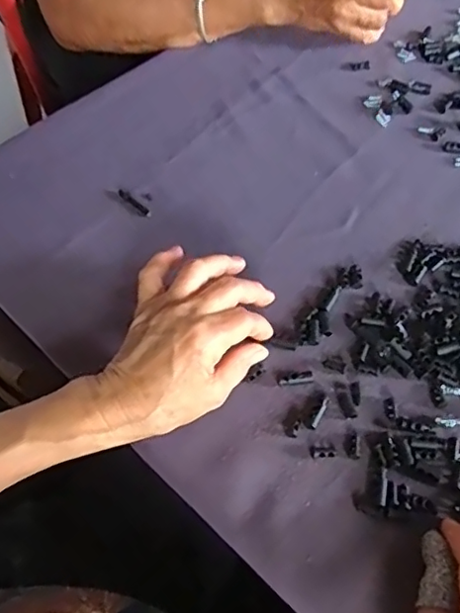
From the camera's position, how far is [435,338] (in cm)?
40.0

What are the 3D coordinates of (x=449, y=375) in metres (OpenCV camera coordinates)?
(0.157, 0.049, 0.387)

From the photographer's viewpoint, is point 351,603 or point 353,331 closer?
point 351,603

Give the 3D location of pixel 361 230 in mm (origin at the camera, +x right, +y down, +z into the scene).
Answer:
(110, -62, 467)

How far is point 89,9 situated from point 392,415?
49.3cm

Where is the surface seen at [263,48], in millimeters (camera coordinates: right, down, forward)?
(37, -262, 599)

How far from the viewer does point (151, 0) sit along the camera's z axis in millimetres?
582

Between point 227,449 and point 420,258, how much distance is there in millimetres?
217

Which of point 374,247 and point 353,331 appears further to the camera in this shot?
point 374,247

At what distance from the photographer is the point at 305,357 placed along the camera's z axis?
403mm

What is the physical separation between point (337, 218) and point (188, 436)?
22.4 centimetres

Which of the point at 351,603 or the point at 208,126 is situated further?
the point at 208,126

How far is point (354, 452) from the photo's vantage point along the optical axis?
0.36 meters

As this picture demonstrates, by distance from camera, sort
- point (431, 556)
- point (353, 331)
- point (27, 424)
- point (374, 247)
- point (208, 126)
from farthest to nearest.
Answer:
point (208, 126) → point (374, 247) → point (353, 331) → point (27, 424) → point (431, 556)

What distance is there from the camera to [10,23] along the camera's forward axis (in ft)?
2.41

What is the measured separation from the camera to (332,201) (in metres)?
0.48

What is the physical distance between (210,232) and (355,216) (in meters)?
0.12

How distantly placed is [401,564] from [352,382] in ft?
0.41

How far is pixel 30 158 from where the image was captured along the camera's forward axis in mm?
521

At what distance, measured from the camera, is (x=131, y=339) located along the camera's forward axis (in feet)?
1.19

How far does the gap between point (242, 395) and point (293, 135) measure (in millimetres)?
266

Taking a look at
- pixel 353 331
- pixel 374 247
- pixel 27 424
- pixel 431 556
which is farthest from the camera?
pixel 374 247

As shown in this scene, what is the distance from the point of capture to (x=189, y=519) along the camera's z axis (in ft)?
1.61
